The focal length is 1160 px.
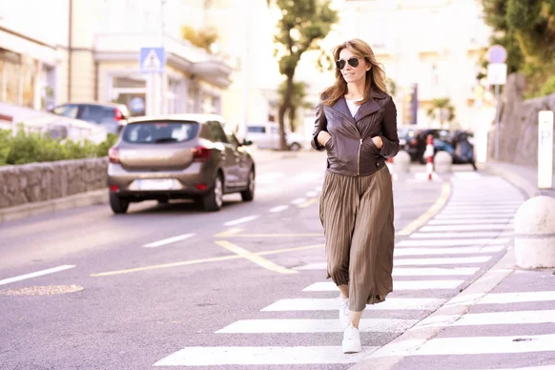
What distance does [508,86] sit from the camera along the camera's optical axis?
137ft

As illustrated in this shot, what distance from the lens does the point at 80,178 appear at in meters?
21.5

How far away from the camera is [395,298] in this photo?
28.6ft

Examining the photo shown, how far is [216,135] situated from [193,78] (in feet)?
127

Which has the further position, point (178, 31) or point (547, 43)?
point (178, 31)

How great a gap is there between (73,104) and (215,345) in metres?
30.0

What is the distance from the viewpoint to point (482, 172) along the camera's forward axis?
34859mm

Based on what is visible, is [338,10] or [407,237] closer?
[407,237]

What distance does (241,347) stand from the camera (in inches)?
268

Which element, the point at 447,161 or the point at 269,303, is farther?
the point at 447,161

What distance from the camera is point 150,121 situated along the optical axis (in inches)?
732

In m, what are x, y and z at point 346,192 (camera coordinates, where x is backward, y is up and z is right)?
(-6.55, -0.04, 0.39)

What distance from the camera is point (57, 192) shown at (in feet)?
66.1

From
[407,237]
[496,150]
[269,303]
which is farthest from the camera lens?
[496,150]

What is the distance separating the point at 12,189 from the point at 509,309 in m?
11.8

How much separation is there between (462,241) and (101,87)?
36.6m

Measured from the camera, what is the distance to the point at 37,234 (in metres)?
15.0

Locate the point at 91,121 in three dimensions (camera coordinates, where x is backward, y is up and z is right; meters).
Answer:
(-35.67, 1.94, -5.72)

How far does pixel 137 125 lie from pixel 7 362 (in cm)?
1232

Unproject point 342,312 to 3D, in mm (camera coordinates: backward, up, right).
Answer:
(-6668, -730, 375)

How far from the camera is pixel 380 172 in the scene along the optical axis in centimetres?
661

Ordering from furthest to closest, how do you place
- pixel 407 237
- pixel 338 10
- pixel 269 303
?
1. pixel 338 10
2. pixel 407 237
3. pixel 269 303

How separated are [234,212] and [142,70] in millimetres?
10347
